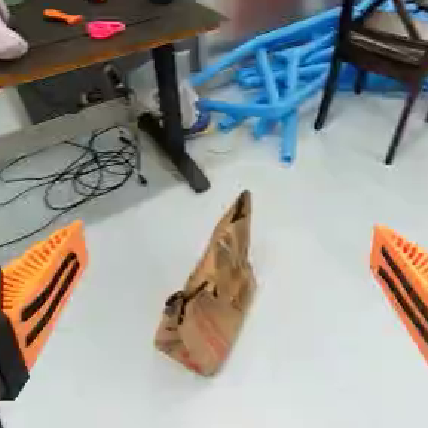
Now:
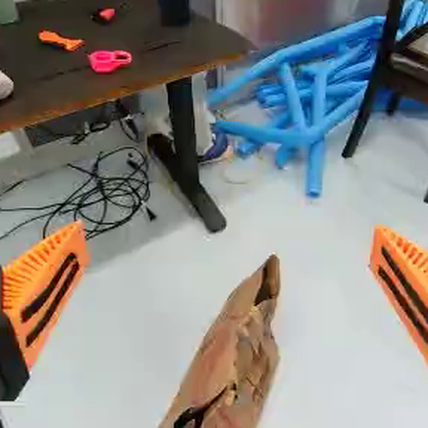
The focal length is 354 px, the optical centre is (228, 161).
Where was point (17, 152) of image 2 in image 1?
[19, 129]
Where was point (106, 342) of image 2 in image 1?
[105, 281]
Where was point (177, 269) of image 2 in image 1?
[167, 223]
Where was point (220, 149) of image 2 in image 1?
[203, 124]
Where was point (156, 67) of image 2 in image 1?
[146, 34]
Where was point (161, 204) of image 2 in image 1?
[151, 171]
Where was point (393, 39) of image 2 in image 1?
[349, 18]
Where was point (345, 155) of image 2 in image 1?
[316, 127]
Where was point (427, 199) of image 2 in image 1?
[386, 161]
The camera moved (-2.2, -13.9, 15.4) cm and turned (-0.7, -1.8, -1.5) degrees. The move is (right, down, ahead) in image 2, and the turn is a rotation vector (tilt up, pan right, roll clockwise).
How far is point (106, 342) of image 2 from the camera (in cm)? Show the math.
Same point in image 1: (105, 281)
Lens distortion: small
With the camera's turn undone = (105, 281) rotated by (0.7, 1.8, 1.5) degrees = (115, 272)
Shift in y = 272 - 342 = -70 px
Pixels from centre = 272 - 161 = 111 px
Depth = (focal length × move down - pixels from centre × move ahead) / shift = (354 × (-13.9) - 111 × 15.4) / (-70) = (-4920.6 - 1709.4) / (-70) = -6630 / (-70) = 94.7 cm
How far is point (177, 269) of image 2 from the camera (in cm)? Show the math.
Same point in image 1: (167, 223)
Lens distortion: small
With the camera's turn undone = (167, 223) rotated by (0.7, 1.8, 1.5) degrees = (177, 217)
Shift in y = 217 - 269 = -52 px
Pixels from centre = 217 - 161 = 56 px
Depth = (focal length × move down - pixels from centre × move ahead) / shift = (354 × (-13.9) - 56 × 15.4) / (-52) = (-4920.6 - 862.4) / (-52) = -5783 / (-52) = 111.2 cm
